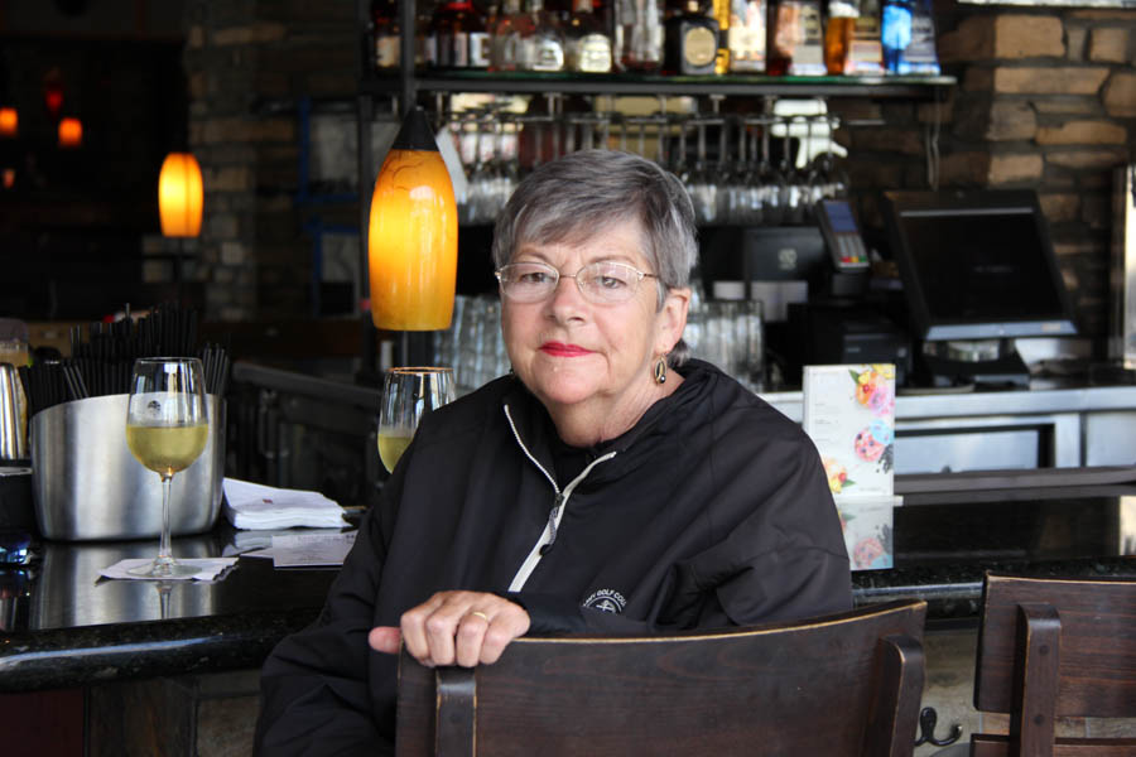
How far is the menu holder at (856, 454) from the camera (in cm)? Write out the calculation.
Endpoints: (848, 364), (853, 570)
Real size ~ 31.8 cm
Size in pixels = sqrt((853 - 848)**2 + (570 - 364)**2) = 206 px
Focal length ~ 1400 px
Depth = focal length * real size / size in pixels = 1400 * 31.8 / 206 = 216.1 cm
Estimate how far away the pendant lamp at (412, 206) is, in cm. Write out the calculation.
Endpoints: (413, 109), (412, 331)
Real size ~ 36.1 cm
Size in pixels = sqrt((413 - 412)**2 + (331 - 109)**2) = 222 px
Depth = focal length * real size / size in pixels = 1400 * 36.1 / 222 = 227.7 cm
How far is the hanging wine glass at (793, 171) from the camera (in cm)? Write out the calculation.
Endpoints: (790, 119), (796, 222)
Real size ~ 30.2 cm
Size in pixels = sqrt((796 - 790)**2 + (222 - 119)**2) = 103 px
Depth = focal length * real size / size in pixels = 1400 * 30.2 / 103 = 410.5 cm
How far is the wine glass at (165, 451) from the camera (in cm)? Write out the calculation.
Endpoints: (166, 358), (166, 580)
Real size ~ 27.7 cm
Size in pixels = 580 - 358 = 222 px
Depth = focal length * real size / size in pixels = 1400 * 27.7 / 222 = 174.7 cm
